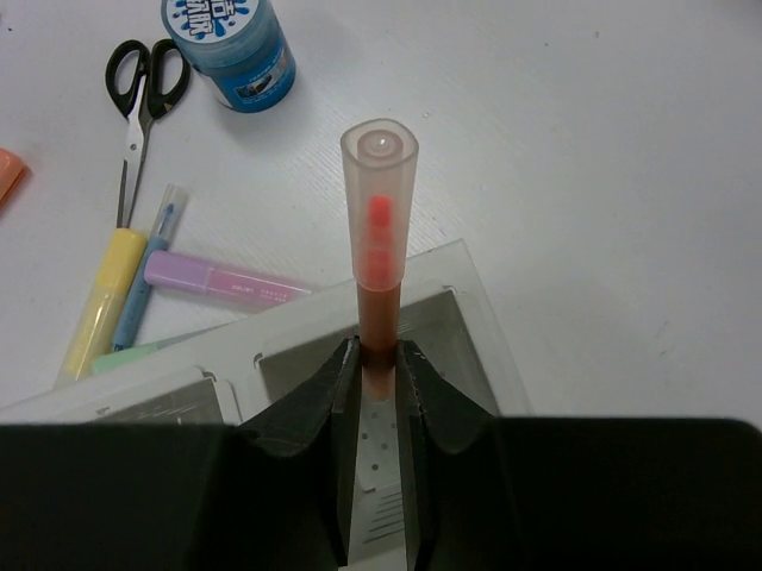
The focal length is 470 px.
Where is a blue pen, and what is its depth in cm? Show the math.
Location: (175, 196)
Opposite edges: (119, 349), (179, 187)
Span in pixels = √((179 - 119)² + (349 - 187)²) = 173 px
Actual span ≈ 11.7 cm
Distance from the camera = focal length · actual span / span in pixels = 470 · 11.7 / 173 = 31.8 cm
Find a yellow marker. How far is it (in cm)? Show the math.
Location: (97, 326)
Opposite edges: (85, 305), (118, 318)
Span in pixels = √((118 - 85)² + (318 - 305)²) = 35 px
Actual span ≈ 2.3 cm
Distance from the camera = focal length · actual span / span in pixels = 470 · 2.3 / 35 = 30.9 cm
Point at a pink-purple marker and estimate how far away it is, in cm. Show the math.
Location: (168, 270)
Opposite edges: (224, 300), (231, 266)
Span in pixels = √((231 - 224)² + (300 - 266)²) = 35 px
Actual span ≈ 2.2 cm
Distance from the camera = focal length · actual span / span in pixels = 470 · 2.2 / 35 = 29.5 cm
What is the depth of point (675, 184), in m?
0.294
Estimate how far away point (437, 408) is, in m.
0.087
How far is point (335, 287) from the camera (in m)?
0.171
